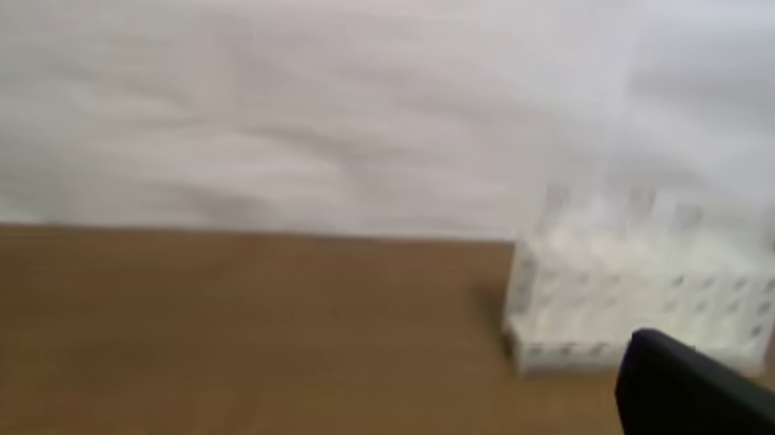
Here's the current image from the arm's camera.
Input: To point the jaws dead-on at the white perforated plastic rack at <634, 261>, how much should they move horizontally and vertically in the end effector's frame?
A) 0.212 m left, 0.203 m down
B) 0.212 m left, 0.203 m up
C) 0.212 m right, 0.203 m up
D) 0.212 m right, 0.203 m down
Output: D) 0.212 m right, 0.203 m down
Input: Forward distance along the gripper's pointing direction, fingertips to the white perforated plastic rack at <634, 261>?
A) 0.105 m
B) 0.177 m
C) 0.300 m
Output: C) 0.300 m
